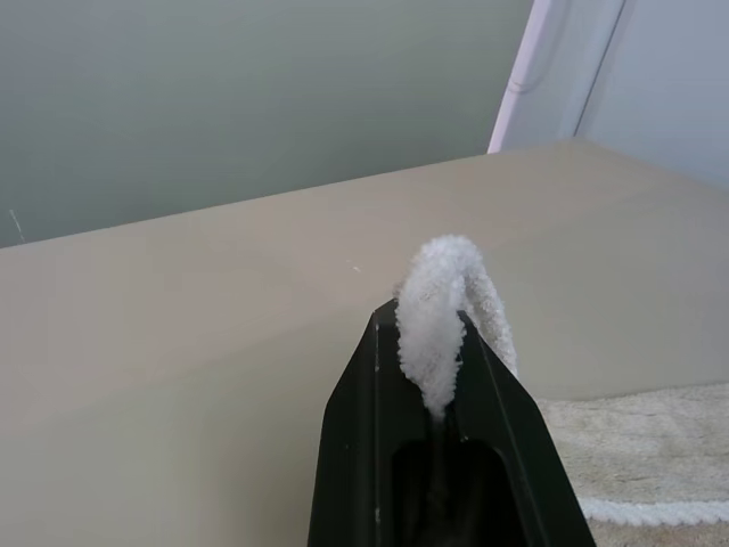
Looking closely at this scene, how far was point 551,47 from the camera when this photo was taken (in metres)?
0.85

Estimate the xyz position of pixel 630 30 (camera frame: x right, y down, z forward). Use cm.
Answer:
(47.9, -44.8, 79.7)

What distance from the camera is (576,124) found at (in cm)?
90.9

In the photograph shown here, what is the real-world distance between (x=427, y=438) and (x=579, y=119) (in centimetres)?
100.7

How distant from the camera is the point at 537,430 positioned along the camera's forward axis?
6.3 centimetres

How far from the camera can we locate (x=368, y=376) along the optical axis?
0.217 feet

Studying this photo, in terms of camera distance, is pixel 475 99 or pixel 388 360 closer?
pixel 388 360

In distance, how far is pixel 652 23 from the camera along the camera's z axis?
768 mm

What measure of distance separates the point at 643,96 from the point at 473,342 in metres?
0.96

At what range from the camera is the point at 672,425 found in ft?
0.83

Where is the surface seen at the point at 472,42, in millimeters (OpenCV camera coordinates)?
(194, -428, 807)

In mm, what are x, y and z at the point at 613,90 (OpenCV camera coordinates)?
(473, -358, 844)

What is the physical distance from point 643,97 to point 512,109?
24.0cm

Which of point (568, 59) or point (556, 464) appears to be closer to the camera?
point (556, 464)

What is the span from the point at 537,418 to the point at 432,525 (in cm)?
2.2

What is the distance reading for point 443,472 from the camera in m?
0.06

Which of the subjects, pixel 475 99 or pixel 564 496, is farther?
pixel 475 99

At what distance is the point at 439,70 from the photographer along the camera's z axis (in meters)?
0.81

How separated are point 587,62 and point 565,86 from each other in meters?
0.06

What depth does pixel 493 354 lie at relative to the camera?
7.1cm
